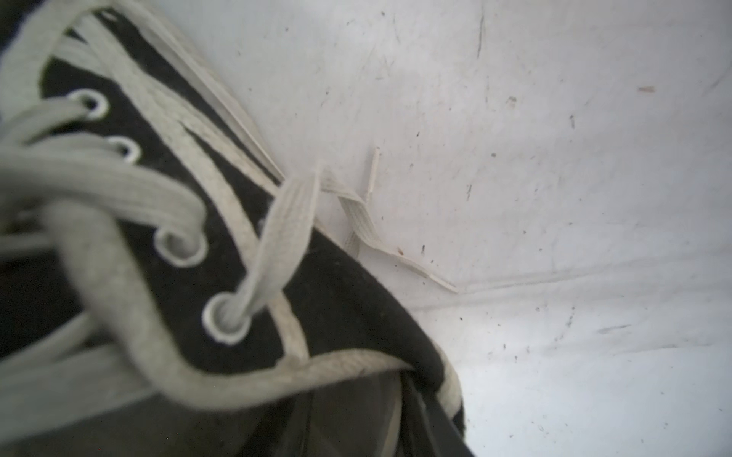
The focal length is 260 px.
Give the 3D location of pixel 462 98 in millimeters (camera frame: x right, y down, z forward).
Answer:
(45, -51, 108)

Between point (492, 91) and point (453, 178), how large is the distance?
0.037 metres

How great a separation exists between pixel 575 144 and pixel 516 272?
0.059m

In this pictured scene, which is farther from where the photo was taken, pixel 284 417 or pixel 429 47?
pixel 429 47

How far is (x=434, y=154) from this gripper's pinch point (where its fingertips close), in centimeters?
8.9

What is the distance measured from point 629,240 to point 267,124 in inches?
6.85

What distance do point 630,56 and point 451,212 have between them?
0.309 ft

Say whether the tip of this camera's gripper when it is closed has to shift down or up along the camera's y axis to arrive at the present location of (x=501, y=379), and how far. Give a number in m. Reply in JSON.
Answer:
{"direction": "down", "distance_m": 0.023}

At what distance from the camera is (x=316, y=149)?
110 millimetres

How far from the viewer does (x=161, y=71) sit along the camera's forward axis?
8.2cm

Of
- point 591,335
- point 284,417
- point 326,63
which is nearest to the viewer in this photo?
point 284,417

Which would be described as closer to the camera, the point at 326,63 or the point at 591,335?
the point at 326,63

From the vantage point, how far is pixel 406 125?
0.360 feet

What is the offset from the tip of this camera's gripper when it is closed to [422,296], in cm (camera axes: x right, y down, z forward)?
(3.2, -2.0, 2.9)

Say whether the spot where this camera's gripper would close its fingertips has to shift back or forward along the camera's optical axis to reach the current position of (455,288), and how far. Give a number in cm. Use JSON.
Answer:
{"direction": "forward", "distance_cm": 2.9}

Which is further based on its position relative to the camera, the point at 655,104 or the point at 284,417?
the point at 655,104

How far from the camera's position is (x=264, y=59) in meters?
0.103

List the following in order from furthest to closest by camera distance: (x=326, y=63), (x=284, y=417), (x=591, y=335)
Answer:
(x=591, y=335) → (x=326, y=63) → (x=284, y=417)

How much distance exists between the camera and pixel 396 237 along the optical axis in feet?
0.388

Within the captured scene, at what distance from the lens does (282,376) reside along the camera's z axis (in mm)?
65

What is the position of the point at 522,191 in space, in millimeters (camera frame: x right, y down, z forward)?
(76, -15, 116)

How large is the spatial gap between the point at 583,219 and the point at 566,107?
0.048m

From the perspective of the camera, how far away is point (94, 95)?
66 mm

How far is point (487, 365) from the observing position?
0.132 m

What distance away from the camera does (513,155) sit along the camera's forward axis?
4.46 inches

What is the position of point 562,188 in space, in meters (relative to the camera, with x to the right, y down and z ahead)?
(0.094, -0.017, 0.116)

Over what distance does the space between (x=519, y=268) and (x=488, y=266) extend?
0.049ft
